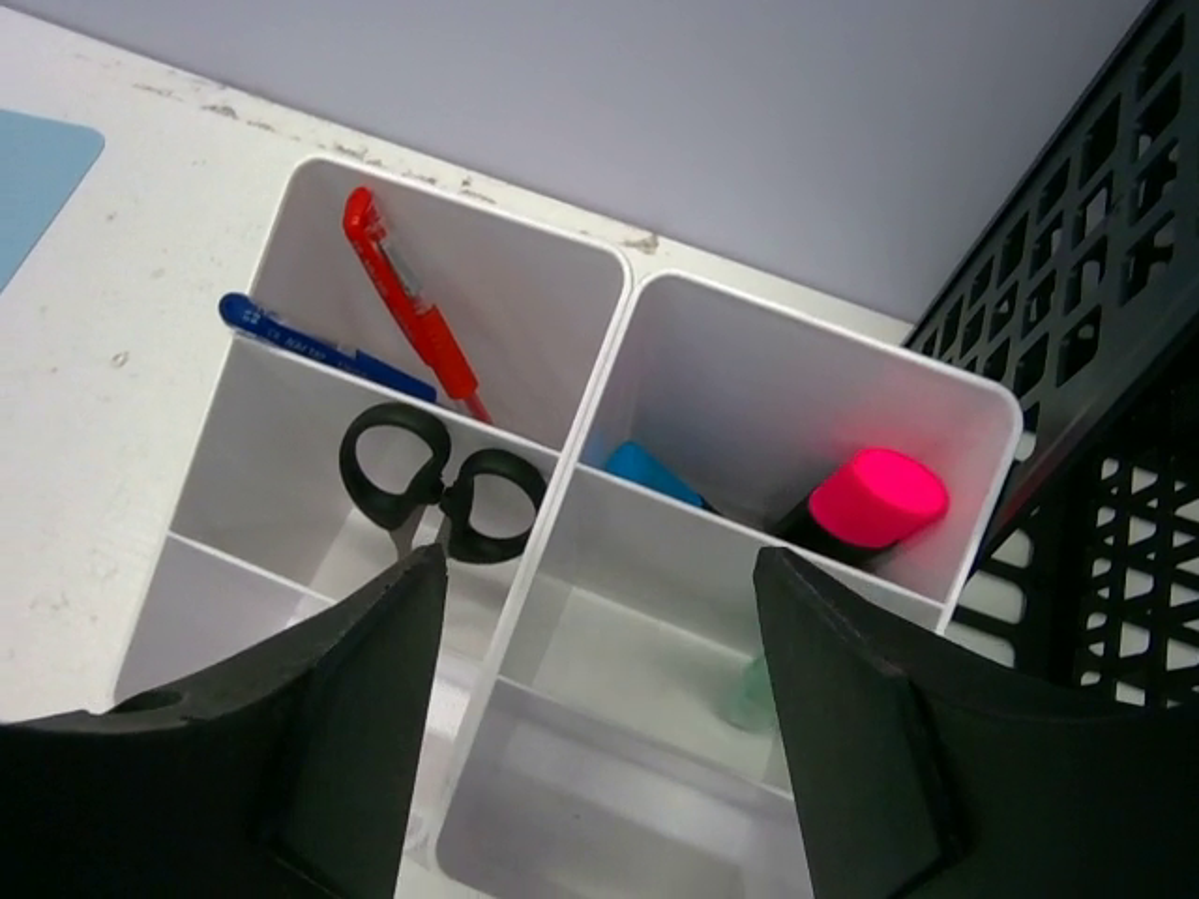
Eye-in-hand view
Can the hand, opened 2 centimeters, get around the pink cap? No.
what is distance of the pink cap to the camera 19.1 centimeters.
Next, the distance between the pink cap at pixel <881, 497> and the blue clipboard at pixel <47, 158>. 41.5 centimeters.
